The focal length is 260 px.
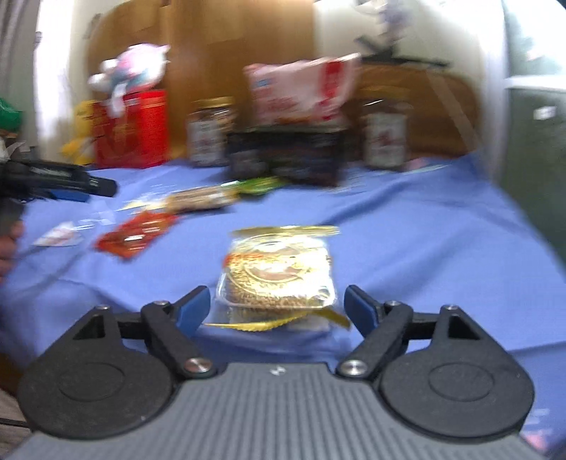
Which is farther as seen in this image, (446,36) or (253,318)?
(446,36)

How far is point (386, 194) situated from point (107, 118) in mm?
644

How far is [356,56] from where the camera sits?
43.5cm

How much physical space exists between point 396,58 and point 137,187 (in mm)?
591

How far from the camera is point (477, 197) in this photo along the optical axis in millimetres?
320

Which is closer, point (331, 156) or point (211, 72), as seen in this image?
point (331, 156)

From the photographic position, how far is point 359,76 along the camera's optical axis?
47.7 cm

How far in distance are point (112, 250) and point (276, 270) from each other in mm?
193

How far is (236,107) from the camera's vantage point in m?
0.58

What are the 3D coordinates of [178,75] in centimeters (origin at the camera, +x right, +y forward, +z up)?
(-25.3, 57.3, 39.5)

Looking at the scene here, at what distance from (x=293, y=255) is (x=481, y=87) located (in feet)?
2.13

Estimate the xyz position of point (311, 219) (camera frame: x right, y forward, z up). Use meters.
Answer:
(0.038, 0.272, 0.007)

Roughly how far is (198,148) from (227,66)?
0.22 m

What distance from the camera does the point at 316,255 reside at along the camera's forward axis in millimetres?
142

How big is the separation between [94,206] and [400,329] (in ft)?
1.38

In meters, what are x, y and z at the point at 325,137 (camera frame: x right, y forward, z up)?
(0.073, 0.360, 0.128)

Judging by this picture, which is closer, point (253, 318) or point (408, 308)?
point (408, 308)

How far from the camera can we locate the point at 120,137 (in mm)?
540

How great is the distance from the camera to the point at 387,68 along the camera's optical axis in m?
0.45

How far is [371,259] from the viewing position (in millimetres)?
209

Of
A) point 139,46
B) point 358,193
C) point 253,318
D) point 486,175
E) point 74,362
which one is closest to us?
point 74,362

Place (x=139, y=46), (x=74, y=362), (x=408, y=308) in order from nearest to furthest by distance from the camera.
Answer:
(x=74, y=362), (x=408, y=308), (x=139, y=46)

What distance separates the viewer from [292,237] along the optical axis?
15.5 centimetres
